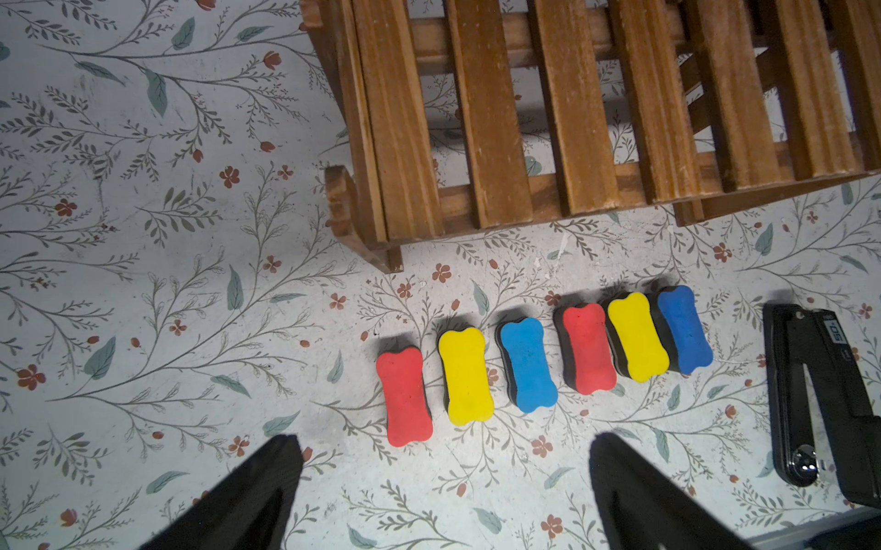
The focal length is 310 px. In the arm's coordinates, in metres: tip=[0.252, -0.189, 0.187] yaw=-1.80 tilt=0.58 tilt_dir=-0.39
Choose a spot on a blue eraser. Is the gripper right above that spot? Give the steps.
Blue eraser: at (530, 384)
Where the gripper would land: (420, 364)
Gap right in the image ≈ 0.090 m
Gap up in the image ≈ -0.017 m
Image right, in the arm's axes = (cos(yaw), sin(yaw)) = (cos(-1.80), sin(-1.80)) = (-0.227, -0.974)
Image up, in the arm's axes = (-sin(yaw), cos(yaw)) = (0.974, -0.227)
Move = gap right · image right + gap up · image up = 0.090 · (-0.227, -0.974) + (-0.017) · (0.974, -0.227) = (-0.037, -0.084) m
New position = tip + move = (0.252, -0.189) + (-0.037, -0.084) = (0.215, -0.273) m
Length of the move = √((-0.037)² + (-0.084)²) = 0.092 m
Lined up (within 0.02 m)? 0.092 ≥ 0.02, so no
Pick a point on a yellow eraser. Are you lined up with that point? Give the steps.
Yellow eraser: at (469, 404)
Where the gripper would land: (420, 364)
Gap right in the image ≈ 0.040 m
Gap up in the image ≈ -0.030 m
Image right, in the arm's axes = (cos(yaw), sin(yaw)) = (cos(-1.80), sin(-1.80)) = (-0.227, -0.974)
Image up, in the arm's axes = (-sin(yaw), cos(yaw)) = (0.974, -0.227)
Move = gap right · image right + gap up · image up = 0.040 · (-0.227, -0.974) + (-0.030) · (0.974, -0.227) = (-0.038, -0.032) m
New position = tip + move = (0.252, -0.189) + (-0.038, -0.032) = (0.214, -0.221) m
Length of the move = √((-0.038)² + (-0.032)²) = 0.050 m
Lined up (within 0.02 m)? 0.050 ≥ 0.02, so no
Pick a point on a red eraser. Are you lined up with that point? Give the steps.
Red eraser: at (399, 367)
Where the gripper would land: (420, 364)
Gap right in the image ≈ -0.017 m
Gap up in the image ≈ -0.002 m
Image right, in the arm's axes = (cos(yaw), sin(yaw)) = (cos(-1.80), sin(-1.80)) = (-0.227, -0.974)
Image up, in the arm's axes = (-sin(yaw), cos(yaw)) = (0.974, -0.227)
Move = gap right · image right + gap up · image up = -0.017 · (-0.227, -0.974) + (-0.002) · (0.974, -0.227) = (0.002, 0.017) m
New position = tip + move = (0.252, -0.189) + (0.002, 0.017) = (0.254, -0.172) m
Length of the move = √(0.002² + 0.017²) = 0.017 m
Lined up (within 0.02 m)? 0.017 < 0.02, so yes
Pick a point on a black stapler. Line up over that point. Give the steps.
Black stapler: at (805, 340)
Where the gripper would land: (420, 364)
Gap right in the image ≈ 0.344 m
Gap up in the image ≈ 0.013 m
Image right, in the arm's axes = (cos(yaw), sin(yaw)) = (cos(-1.80), sin(-1.80)) = (-0.227, -0.974)
Image up, in the arm's axes = (-sin(yaw), cos(yaw)) = (0.974, -0.227)
Move = gap right · image right + gap up · image up = 0.344 · (-0.227, -0.974) + 0.013 · (0.974, -0.227) = (-0.065, -0.338) m
New position = tip + move = (0.252, -0.189) + (-0.065, -0.338) = (0.187, -0.527) m
Length of the move = √((-0.065)² + (-0.338)²) = 0.344 m
Lined up before moving (within 0.02 m)? 0.344 ≥ 0.02, so no
